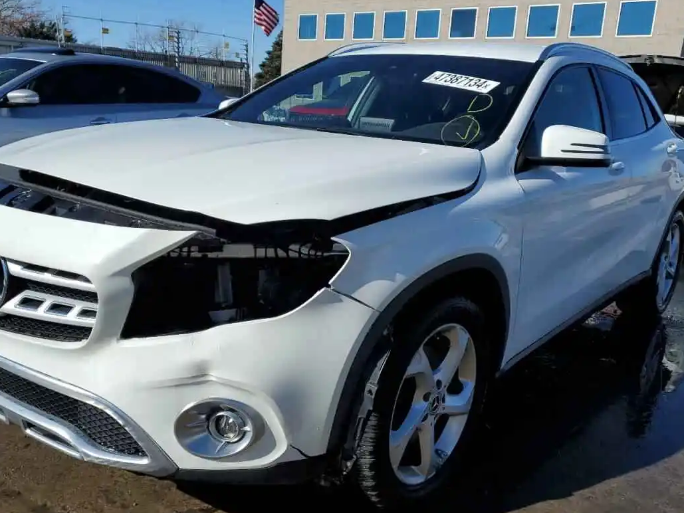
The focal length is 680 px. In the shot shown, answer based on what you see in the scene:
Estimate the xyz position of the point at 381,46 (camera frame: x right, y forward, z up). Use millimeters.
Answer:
(230, 3951, 1216)

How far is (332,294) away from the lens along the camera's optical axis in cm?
195

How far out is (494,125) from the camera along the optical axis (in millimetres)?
2885

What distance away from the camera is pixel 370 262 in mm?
2039

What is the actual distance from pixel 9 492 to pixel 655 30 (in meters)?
32.9

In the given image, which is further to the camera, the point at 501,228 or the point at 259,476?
the point at 501,228

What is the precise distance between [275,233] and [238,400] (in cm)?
48

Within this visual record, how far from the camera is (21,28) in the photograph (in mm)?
46065

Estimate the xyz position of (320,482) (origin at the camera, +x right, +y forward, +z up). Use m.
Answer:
(-0.07, 2.17, -0.71)

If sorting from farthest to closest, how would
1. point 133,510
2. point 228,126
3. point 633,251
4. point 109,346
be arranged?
point 633,251, point 228,126, point 133,510, point 109,346

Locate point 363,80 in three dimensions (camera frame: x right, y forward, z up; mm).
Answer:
(113, 3546, 912)

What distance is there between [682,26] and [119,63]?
28.7 metres

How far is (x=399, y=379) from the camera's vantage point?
219cm

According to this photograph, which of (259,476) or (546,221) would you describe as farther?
(546,221)

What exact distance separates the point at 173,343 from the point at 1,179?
1.07 meters

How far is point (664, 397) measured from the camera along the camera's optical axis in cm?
393

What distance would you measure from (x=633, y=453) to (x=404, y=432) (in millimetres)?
1445

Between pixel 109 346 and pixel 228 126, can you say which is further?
pixel 228 126

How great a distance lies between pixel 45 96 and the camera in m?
6.50

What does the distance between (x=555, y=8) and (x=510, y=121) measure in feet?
107

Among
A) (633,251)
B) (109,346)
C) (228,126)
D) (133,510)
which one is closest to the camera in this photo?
(109,346)

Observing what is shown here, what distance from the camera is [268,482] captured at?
6.65 ft

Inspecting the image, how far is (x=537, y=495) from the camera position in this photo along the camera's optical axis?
2806 mm
